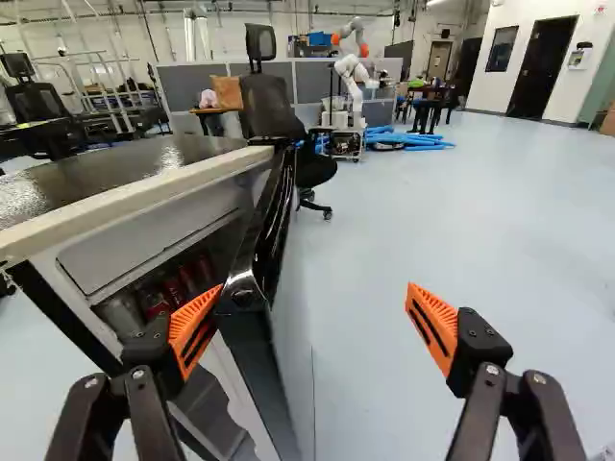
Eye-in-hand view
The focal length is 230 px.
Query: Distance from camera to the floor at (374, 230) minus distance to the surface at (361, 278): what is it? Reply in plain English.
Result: The depth gap between the surface at (361, 278) and the farther floor at (374, 230) is 0.41 meters.
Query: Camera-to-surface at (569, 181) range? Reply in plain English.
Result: The surface at (569, 181) sits 2.33 meters from the camera.
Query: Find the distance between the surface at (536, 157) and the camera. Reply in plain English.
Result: From where the picture was taken, the surface at (536, 157) is about 3.04 meters away.
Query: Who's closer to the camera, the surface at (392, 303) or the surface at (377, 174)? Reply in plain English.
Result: Between the surface at (392, 303) and the surface at (377, 174), the lens is nearest to the surface at (392, 303).
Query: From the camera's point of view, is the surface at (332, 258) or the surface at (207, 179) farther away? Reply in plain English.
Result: Between the surface at (207, 179) and the surface at (332, 258), the greater distance from the camera belongs to the surface at (332, 258).
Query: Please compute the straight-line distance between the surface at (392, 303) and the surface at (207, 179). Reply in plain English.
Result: The segment joining the surface at (392, 303) and the surface at (207, 179) has a length of 1.01 meters.
